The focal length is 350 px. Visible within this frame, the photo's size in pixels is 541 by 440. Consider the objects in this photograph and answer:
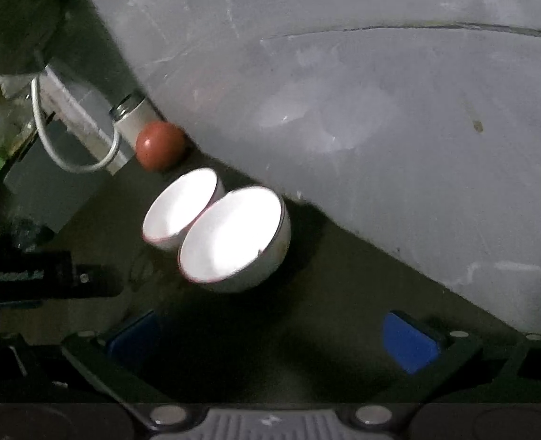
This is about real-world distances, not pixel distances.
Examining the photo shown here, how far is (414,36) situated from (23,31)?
47.6 cm

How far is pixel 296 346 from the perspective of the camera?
0.200m

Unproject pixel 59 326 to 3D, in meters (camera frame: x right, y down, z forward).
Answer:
(-0.262, 0.131, 0.359)

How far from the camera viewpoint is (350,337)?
18.7 cm

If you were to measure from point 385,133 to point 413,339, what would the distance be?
3.09 inches

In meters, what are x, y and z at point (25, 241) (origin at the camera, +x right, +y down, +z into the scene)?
(-1.233, 0.101, 1.432)

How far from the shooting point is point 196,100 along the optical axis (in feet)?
0.990

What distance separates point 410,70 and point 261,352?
0.181 meters

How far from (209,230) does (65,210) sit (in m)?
1.067

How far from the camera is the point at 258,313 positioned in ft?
0.761

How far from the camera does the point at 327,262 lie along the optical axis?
0.231 metres

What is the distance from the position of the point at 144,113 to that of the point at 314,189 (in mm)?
357

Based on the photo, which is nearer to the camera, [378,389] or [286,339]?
[378,389]

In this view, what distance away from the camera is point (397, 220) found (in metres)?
0.176

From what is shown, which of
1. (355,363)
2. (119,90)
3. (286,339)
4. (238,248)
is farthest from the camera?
(119,90)

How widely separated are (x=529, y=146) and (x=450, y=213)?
59 mm

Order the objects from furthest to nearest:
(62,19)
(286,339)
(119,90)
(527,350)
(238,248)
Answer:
(119,90) > (62,19) > (238,248) > (286,339) > (527,350)

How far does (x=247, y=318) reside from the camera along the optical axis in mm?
233

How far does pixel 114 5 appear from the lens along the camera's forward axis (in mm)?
257

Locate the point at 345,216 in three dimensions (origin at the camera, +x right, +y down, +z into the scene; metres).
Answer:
(0.051, -0.003, 0.230)

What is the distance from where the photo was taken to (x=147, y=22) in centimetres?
23.4

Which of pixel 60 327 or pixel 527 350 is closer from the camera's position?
pixel 527 350

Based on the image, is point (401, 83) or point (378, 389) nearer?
point (401, 83)
